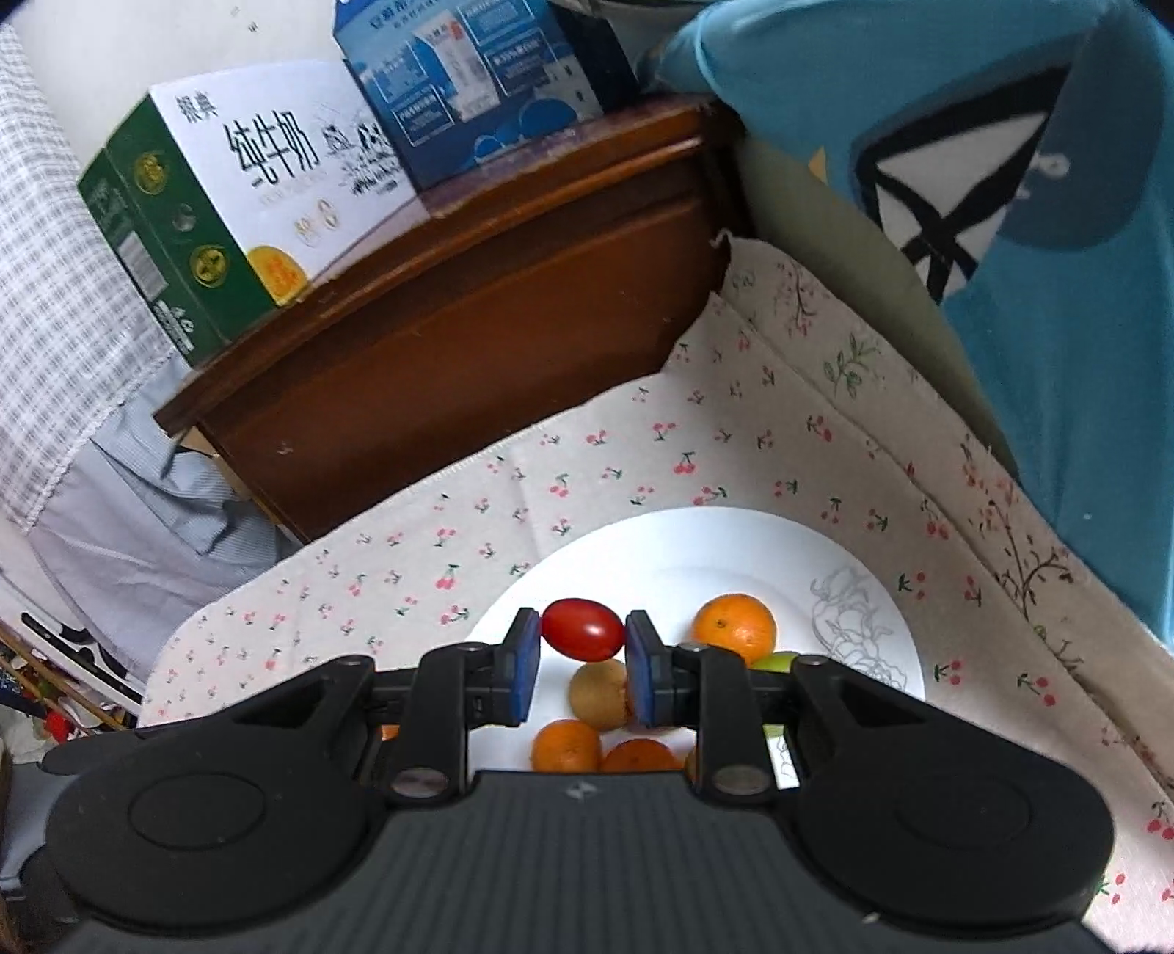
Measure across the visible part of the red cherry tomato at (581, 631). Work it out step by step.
Actual span ~ 1.7 cm
Edge pixels: (572, 657), (593, 601)
Span in pixels = sqrt((593 - 572)**2 + (657 - 601)**2) = 60 px
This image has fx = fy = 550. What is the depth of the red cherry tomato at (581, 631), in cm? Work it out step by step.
Distance from the camera = focal length * actual span / span in pixels = 550 * 1.7 / 60 = 15.6 cm
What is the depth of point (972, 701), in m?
0.151
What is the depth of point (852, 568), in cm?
20.3
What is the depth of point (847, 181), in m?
0.162
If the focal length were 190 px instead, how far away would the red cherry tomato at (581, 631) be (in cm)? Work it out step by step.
Distance from the camera = focal length * actual span / span in pixels = 190 * 1.7 / 60 = 5.4 cm
